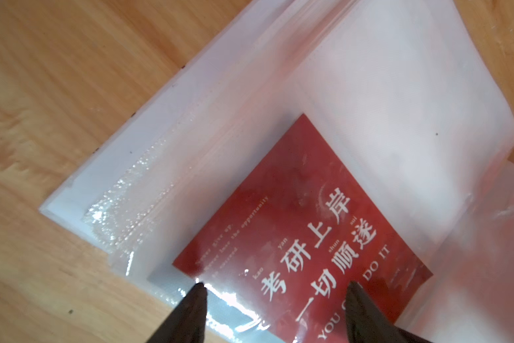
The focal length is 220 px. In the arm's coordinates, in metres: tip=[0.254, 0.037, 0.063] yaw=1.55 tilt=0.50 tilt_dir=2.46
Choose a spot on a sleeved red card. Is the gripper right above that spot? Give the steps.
Sleeved red card: at (299, 235)
Spot straight below the gripper: (255, 262)
Offset right in the picture ~ 0.027 m
Offset up in the picture ~ 0.012 m
Picture right, in the arm's axes = (cos(yaw), sin(yaw)) = (cos(1.55), sin(1.55)) = (0.021, 1.000)
Picture up, in the arm's axes = (-sin(yaw), cos(yaw)) = (-1.000, 0.021)
Move = offset right * picture right + offset up * picture up = 0.027 * (0.021, 1.000) + 0.012 * (-1.000, 0.021) = (-0.011, 0.027) m
New position = tip + move = (0.254, 0.037) + (-0.011, 0.027) = (0.243, 0.064) m
Length of the move = sqrt((-0.011)**2 + 0.027**2) = 0.029 m
Lined up (within 0.02 m)? 0.029 >= 0.02, so no
